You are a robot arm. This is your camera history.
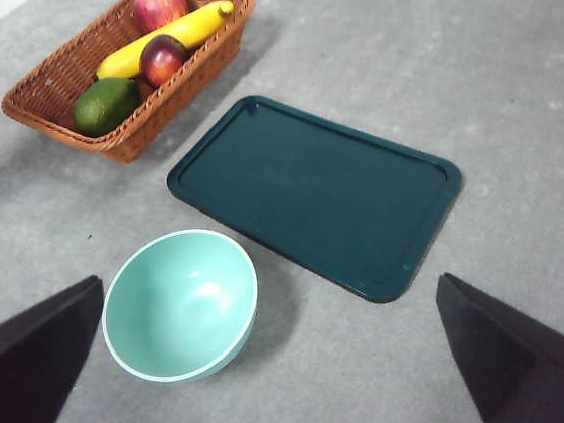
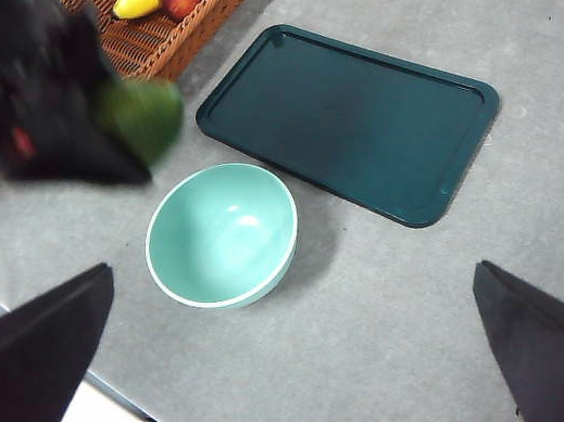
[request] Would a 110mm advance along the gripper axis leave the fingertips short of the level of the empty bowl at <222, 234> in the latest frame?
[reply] yes
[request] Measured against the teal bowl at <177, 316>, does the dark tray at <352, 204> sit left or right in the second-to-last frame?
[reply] right
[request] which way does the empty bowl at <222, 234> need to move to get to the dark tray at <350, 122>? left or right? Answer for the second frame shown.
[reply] right
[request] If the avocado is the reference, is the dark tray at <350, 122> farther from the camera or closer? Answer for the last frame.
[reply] farther
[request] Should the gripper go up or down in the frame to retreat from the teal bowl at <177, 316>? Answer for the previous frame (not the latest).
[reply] up
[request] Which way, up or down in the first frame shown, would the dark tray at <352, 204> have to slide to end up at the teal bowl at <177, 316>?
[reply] down
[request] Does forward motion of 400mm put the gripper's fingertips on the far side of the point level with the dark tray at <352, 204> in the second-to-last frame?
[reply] yes
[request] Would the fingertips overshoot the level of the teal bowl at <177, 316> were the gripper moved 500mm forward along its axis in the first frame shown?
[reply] yes
